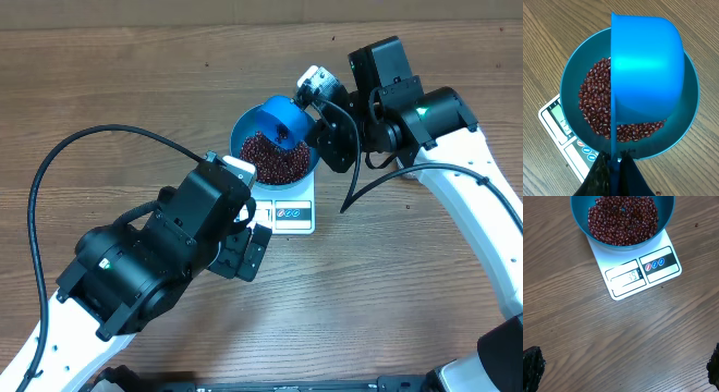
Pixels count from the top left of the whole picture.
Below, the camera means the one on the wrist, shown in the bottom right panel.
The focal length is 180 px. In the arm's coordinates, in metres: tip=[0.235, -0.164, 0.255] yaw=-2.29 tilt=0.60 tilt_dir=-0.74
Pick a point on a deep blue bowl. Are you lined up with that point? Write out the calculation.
Deep blue bowl: pixel (667, 218)
Spot straight below the gripper: (627, 330)
Gap right in the picture ≈ 0.064 m
Gap up in the picture ≈ 0.189 m
Picture right, in the arm's axes = (cos(yaw), sin(yaw)) = (cos(-2.29), sin(-2.29)) = (-0.659, -0.752)
Picture up, in the arm's axes = (-sin(yaw), cos(yaw)) = (0.752, -0.659)
Move = gap right × picture right + gap up × picture up = 0.064 × (-0.659, -0.752) + 0.189 × (0.752, -0.659) = (0.100, -0.173) m
Target = tip + move = (0.235, -0.164) + (0.100, -0.173) = (0.335, -0.337) m
Length of the move = √(0.100² + (-0.173)²) = 0.200 m
Lined up (within 0.02 m)? 0.200 ≥ 0.02, so no
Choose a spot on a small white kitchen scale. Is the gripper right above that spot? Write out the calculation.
Small white kitchen scale: pixel (601, 258)
Spot straight below the gripper: (627, 330)
Gap right in the picture ≈ -0.053 m
Gap up in the picture ≈ 0.140 m
Picture right, in the arm's axes = (cos(yaw), sin(yaw)) = (cos(-2.29), sin(-2.29)) = (-0.659, -0.752)
Picture up, in the arm's axes = (-sin(yaw), cos(yaw)) = (0.752, -0.659)
Move = gap right × picture right + gap up × picture up = -0.053 × (-0.659, -0.752) + 0.140 × (0.752, -0.659) = (0.140, -0.052) m
Target = tip + move = (0.235, -0.164) + (0.140, -0.052) = (0.375, -0.216) m
Length of the move = √(0.140² + (-0.052)²) = 0.149 m
Lined up (within 0.02 m)? 0.149 ≥ 0.02, so no
